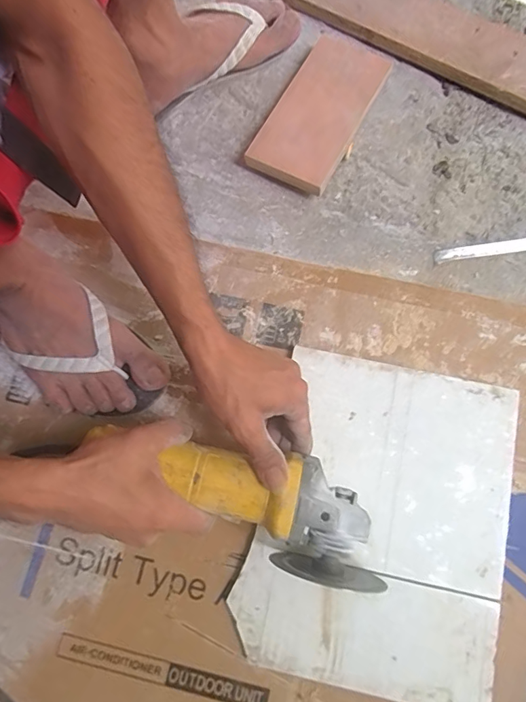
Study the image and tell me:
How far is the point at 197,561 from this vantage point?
45.8cm

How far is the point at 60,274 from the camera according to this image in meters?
0.47

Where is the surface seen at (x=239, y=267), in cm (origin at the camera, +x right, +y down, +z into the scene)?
(-2.7, -9.6, 52.0)

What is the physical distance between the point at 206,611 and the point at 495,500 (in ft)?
0.98

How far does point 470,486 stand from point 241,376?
0.845ft

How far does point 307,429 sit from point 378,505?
10.8cm

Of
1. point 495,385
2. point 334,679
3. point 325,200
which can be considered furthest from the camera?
point 325,200

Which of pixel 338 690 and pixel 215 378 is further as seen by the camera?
pixel 338 690

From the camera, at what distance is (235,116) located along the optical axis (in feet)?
1.89

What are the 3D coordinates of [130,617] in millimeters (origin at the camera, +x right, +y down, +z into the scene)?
(-125, 253, 451)

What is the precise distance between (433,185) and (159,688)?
608 mm

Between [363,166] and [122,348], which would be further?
[363,166]

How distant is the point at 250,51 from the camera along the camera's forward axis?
21.44 inches

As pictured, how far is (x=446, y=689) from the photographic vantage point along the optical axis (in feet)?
1.34

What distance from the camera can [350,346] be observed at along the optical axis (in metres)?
0.49

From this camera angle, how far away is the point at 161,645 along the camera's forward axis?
0.44 metres

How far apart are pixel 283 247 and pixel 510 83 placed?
1.147 ft

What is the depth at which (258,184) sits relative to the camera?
0.56m

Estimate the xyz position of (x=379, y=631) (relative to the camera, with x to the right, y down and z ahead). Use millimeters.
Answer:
(107, 258, 424)

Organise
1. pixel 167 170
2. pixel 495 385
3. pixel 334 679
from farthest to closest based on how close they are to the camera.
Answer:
pixel 495 385, pixel 334 679, pixel 167 170

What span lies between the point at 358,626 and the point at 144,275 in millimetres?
368

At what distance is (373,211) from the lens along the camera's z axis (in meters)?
0.54
